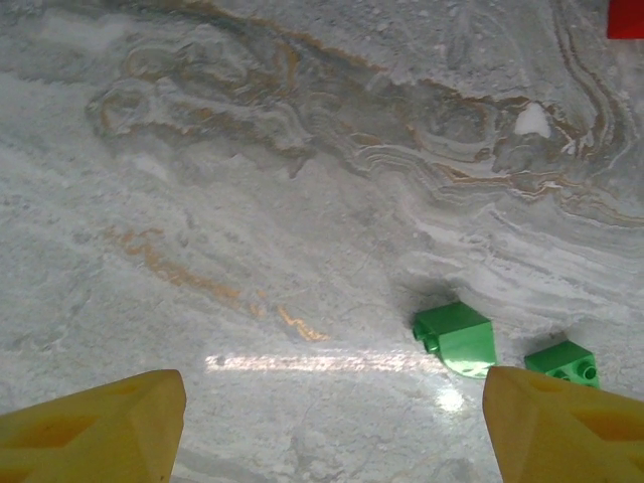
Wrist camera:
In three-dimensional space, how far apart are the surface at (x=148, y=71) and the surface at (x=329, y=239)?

118 mm

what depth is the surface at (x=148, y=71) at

183 mm

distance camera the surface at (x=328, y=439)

227 mm

